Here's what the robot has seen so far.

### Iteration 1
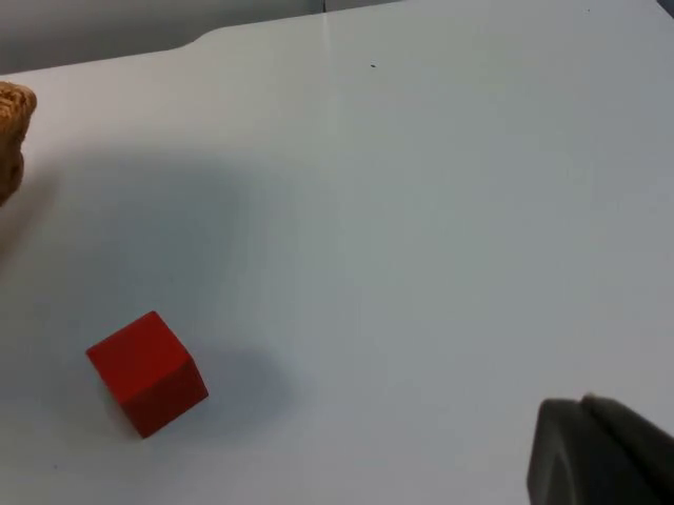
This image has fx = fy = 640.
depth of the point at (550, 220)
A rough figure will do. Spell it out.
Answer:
Five hundred twenty-two millimetres.
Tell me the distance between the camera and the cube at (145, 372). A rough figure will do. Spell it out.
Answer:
Three hundred ninety-three millimetres.
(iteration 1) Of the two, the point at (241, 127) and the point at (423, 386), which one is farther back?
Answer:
The point at (241, 127).

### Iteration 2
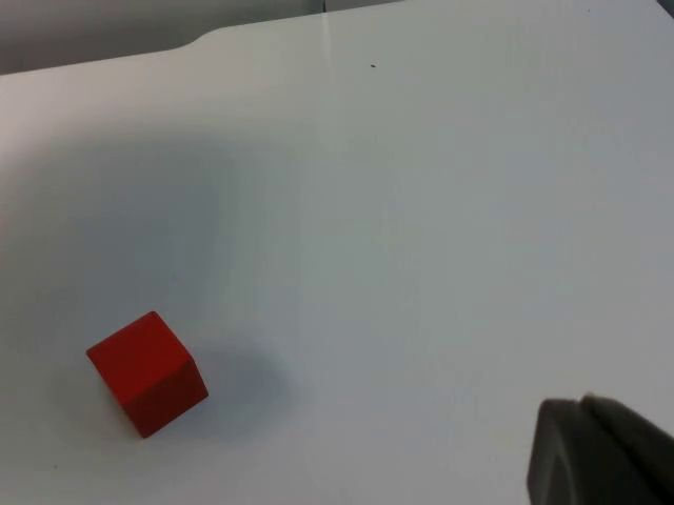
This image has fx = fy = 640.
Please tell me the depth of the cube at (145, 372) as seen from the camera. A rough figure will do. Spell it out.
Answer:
Three hundred ninety-three millimetres.

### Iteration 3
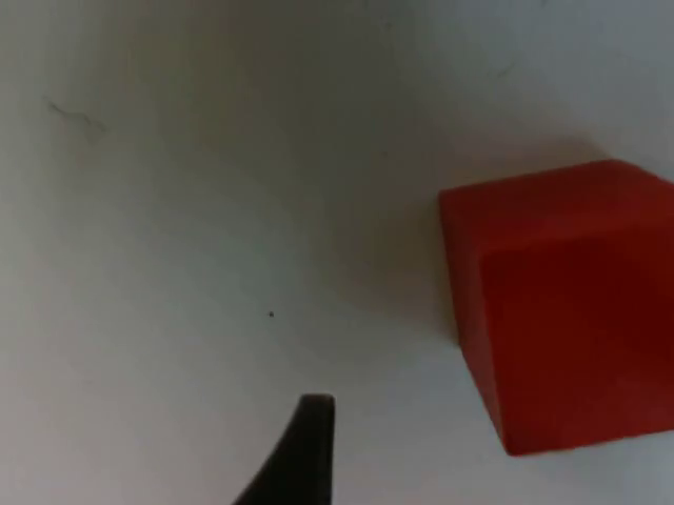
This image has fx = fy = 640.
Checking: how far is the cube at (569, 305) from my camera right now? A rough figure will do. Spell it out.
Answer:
One hundred thirty-eight millimetres.
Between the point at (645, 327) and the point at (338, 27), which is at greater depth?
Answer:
The point at (338, 27).
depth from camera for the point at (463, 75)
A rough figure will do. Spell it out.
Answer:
One hundred seventy-six millimetres.
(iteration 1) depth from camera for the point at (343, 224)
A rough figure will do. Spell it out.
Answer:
Five hundred thirty-three millimetres.
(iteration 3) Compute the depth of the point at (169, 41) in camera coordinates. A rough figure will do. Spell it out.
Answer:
One hundred seventy-two millimetres.

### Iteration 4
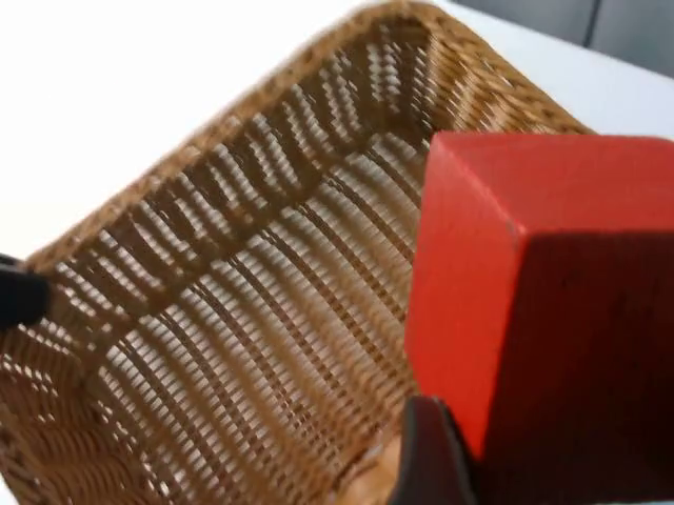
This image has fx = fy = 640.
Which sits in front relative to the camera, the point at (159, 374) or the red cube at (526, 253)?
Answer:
The red cube at (526, 253).
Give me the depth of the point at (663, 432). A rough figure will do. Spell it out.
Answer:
One hundred two millimetres.
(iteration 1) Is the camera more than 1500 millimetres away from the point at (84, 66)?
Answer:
Nope.
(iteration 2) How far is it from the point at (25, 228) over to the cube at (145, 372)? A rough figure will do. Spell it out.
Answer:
Two hundred thirty-nine millimetres.
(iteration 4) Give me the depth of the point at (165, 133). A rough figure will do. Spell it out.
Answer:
Five hundred twenty-nine millimetres.
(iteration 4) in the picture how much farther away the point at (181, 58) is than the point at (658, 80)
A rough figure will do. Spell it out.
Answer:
Seventy-seven millimetres.
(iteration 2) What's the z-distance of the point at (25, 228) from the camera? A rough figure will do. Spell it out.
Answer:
Five hundred fifty-three millimetres.
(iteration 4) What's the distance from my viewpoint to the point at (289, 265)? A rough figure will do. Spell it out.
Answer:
Four hundred thirty millimetres.
